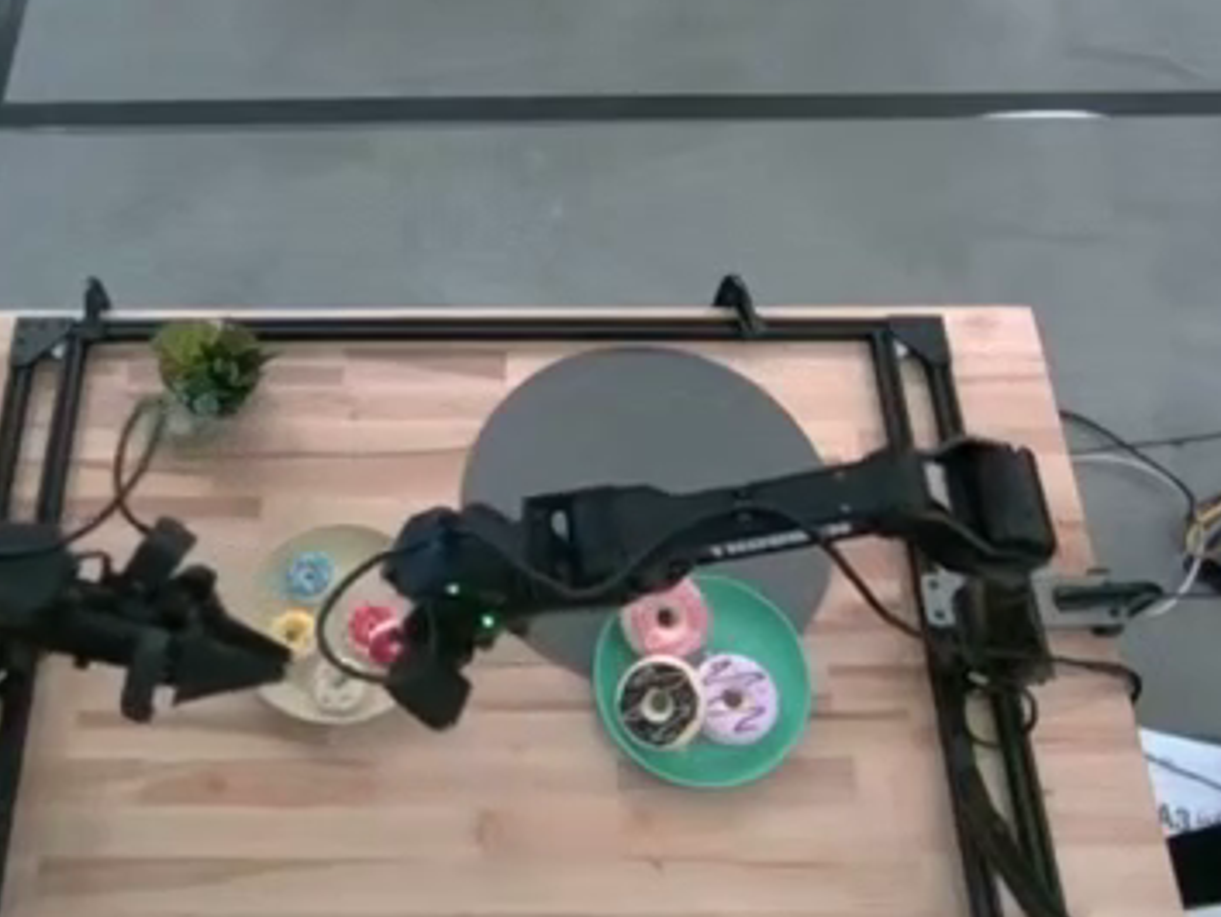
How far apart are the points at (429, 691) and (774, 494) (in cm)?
28.6
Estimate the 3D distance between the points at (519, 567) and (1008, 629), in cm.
42.1
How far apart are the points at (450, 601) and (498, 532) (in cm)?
10.6
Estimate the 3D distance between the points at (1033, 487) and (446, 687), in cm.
41.8
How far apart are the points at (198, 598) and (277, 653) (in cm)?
10.2
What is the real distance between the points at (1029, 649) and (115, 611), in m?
0.711
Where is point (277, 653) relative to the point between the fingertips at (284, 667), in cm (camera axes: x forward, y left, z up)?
1.2, 0.7, 0.8
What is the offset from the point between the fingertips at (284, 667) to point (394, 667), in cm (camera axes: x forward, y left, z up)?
1.1, -8.0, -0.2
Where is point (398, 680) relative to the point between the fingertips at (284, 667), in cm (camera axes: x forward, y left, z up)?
-0.2, -8.4, -1.0
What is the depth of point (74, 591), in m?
0.780
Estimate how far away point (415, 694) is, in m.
0.804
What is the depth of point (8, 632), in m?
0.774
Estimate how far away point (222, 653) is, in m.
0.772
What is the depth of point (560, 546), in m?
0.783
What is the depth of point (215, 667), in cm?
77.8
